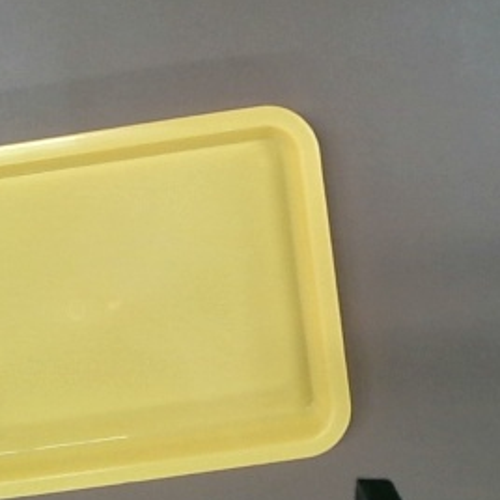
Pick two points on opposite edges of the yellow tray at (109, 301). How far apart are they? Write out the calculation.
True span ≈ 26.6 cm
Edges: (83, 134), (134, 479)
Span in pixels = √((134 − 83)² + (479 − 134)²) = 349 px
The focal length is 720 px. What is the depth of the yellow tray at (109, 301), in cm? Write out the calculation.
Depth = focal length × true span / span in pixels = 720 × 26.6 / 349 = 54.9 cm
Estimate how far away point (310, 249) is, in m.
0.544
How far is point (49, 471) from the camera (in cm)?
56.3
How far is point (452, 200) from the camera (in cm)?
54.5
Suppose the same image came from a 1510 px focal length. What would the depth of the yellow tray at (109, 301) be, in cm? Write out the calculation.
Depth = focal length × true span / span in pixels = 1510 × 26.6 / 349 = 115.1 cm
